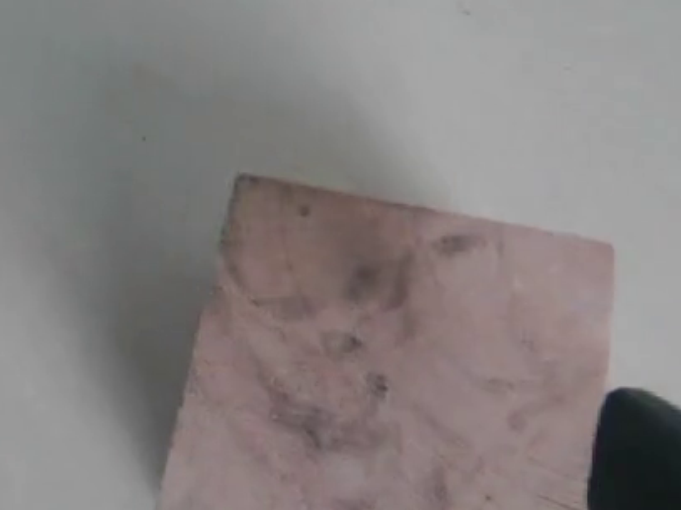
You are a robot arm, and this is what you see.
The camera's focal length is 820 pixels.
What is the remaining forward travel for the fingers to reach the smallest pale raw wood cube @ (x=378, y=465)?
~1.7 cm

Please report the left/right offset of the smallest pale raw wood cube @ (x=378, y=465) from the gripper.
right 2.1 cm

